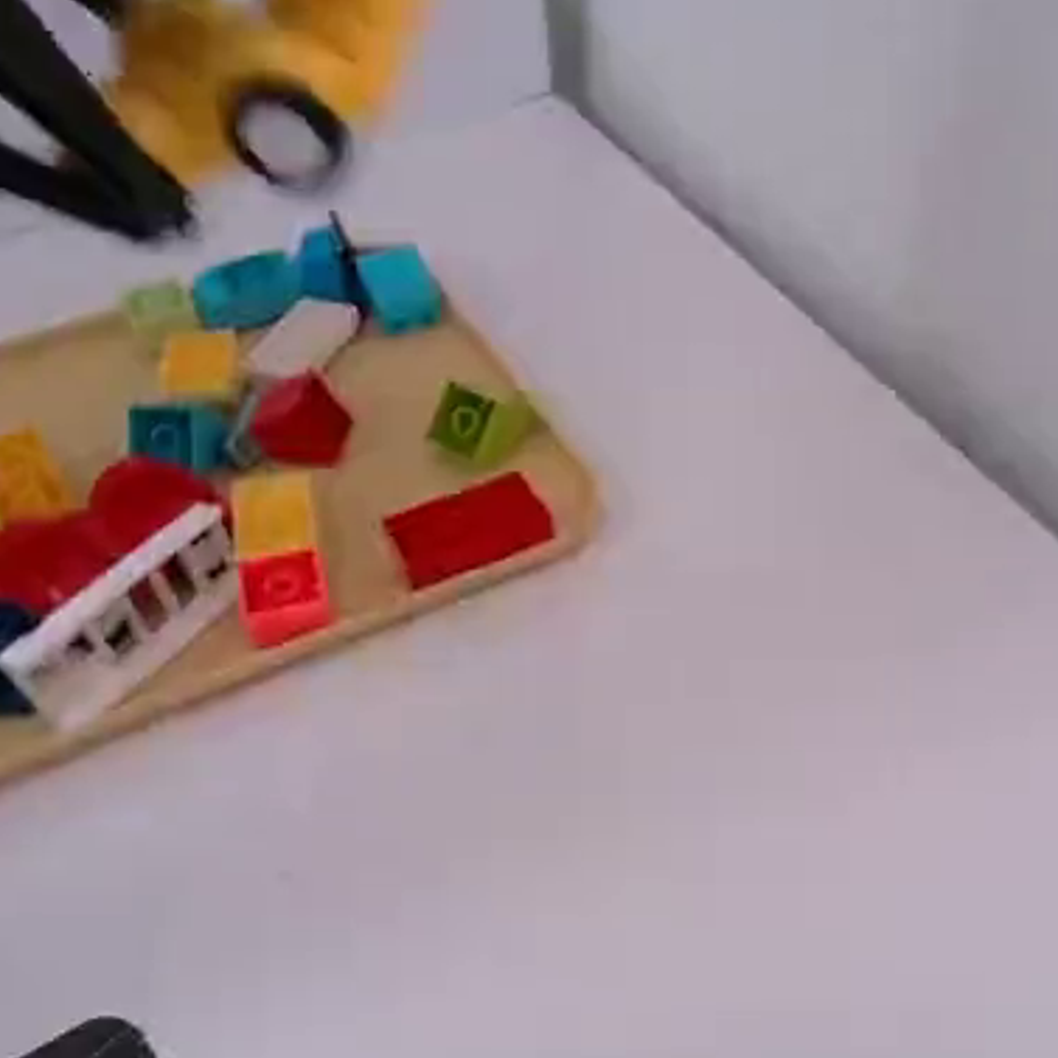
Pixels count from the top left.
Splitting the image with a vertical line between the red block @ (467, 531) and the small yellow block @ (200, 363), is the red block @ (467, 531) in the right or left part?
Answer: right
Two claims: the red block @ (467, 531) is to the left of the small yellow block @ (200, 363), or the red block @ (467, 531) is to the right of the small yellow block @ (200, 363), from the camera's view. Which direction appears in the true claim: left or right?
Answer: right
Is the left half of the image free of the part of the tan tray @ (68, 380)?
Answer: no
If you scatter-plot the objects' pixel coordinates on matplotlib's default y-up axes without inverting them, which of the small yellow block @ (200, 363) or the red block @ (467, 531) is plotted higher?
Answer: the red block
